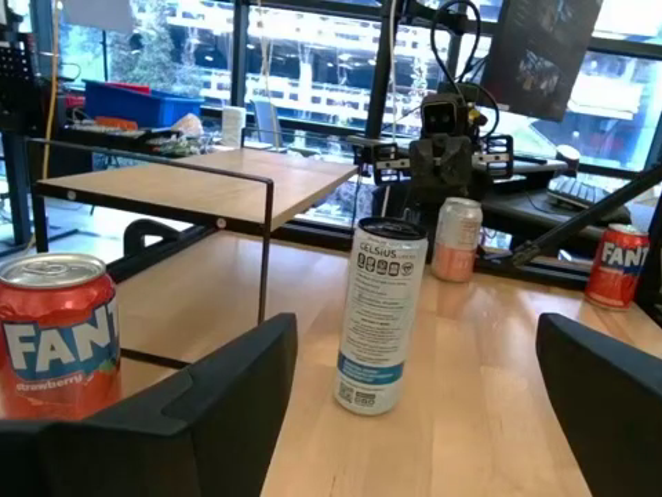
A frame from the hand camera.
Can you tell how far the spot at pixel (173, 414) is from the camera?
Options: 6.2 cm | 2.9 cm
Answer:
6.2 cm
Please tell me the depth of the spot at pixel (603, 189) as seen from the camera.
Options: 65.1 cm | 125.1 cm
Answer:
125.1 cm
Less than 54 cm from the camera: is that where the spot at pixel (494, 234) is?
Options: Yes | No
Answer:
No
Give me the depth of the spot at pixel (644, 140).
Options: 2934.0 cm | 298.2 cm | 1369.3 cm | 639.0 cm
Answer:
298.2 cm
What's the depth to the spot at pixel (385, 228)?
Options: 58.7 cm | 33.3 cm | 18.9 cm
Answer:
33.3 cm
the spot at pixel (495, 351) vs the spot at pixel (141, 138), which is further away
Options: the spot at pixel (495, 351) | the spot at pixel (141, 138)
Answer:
the spot at pixel (141, 138)
